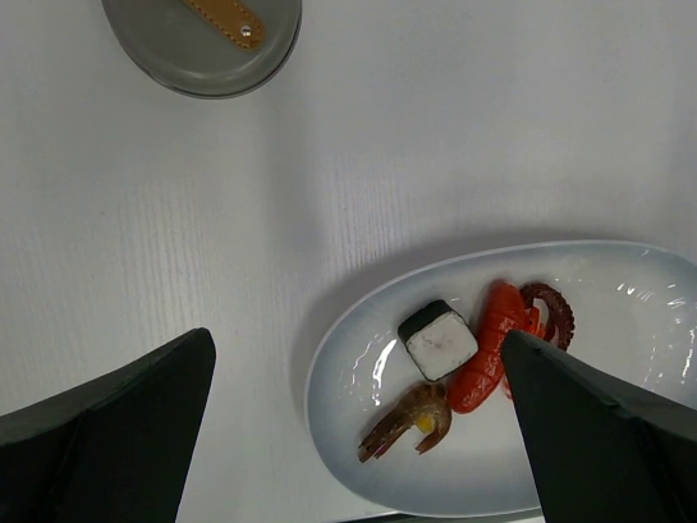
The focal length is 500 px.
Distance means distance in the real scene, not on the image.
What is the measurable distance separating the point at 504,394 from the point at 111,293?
0.910 feet

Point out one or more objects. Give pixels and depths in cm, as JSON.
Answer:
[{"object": "white square", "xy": [444, 342], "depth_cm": 31.9}, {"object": "brown shrimp", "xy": [403, 422], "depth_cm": 33.7}, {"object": "red sausage", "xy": [486, 363], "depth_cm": 32.8}]

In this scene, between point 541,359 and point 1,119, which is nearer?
point 541,359

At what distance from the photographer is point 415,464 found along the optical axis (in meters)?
0.350

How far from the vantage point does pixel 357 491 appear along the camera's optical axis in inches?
12.88

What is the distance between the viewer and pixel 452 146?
33.0 centimetres

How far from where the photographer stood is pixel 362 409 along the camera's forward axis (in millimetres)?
337

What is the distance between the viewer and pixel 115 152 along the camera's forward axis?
0.989 feet

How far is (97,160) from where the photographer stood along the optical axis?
301mm

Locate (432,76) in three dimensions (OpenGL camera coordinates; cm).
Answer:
(5.4, 11.9, -32.1)

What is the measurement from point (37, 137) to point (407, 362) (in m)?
0.266

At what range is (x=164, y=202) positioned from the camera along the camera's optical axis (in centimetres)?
31.0

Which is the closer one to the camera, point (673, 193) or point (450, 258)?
point (450, 258)

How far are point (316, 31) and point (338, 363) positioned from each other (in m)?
0.206

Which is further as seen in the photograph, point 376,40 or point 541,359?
point 376,40

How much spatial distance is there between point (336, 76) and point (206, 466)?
0.274 m

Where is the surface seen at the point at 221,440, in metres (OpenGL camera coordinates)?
(-0.087, -0.123, -0.341)

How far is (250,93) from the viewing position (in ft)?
1.007
